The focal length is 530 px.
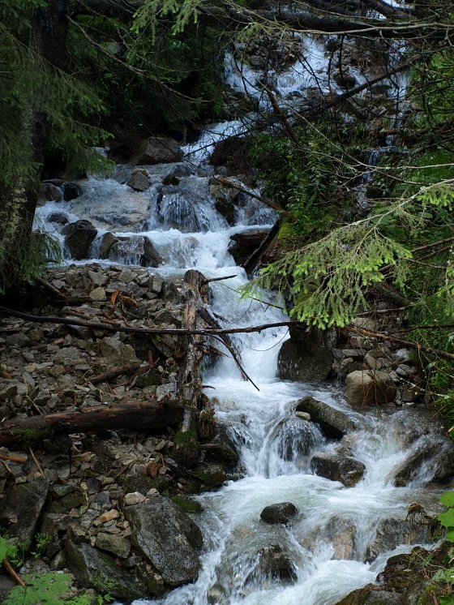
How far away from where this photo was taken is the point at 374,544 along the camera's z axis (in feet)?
16.1

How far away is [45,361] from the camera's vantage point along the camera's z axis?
6.88 metres

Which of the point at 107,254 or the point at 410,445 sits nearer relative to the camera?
the point at 410,445

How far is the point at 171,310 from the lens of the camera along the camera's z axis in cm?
836

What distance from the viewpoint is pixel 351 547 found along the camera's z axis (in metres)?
5.00

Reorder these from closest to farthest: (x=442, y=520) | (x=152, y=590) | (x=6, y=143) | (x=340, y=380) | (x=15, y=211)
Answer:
1. (x=442, y=520)
2. (x=152, y=590)
3. (x=6, y=143)
4. (x=15, y=211)
5. (x=340, y=380)

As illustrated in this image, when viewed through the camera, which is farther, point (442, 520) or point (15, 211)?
point (15, 211)

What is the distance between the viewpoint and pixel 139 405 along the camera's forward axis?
613 cm

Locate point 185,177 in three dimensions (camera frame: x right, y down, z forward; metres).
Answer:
(-1.25, -3.74, 15.69)

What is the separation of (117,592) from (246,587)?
1142 mm

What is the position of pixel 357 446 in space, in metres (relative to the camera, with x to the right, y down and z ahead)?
(1.66, 1.84, 6.72)

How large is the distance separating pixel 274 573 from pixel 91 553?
5.44 feet

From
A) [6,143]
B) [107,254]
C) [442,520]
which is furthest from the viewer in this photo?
[107,254]

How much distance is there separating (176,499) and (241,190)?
4.79 metres

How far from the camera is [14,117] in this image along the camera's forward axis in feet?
22.4

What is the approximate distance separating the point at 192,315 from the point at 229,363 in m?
1.16

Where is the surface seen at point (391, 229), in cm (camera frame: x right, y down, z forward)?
(202, -90, 642)

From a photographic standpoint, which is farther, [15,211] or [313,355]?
[313,355]

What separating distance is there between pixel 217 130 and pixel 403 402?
43.8 ft

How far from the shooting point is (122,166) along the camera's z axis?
659 inches

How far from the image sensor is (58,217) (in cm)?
1292

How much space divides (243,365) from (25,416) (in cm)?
395

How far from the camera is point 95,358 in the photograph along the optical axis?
23.5ft
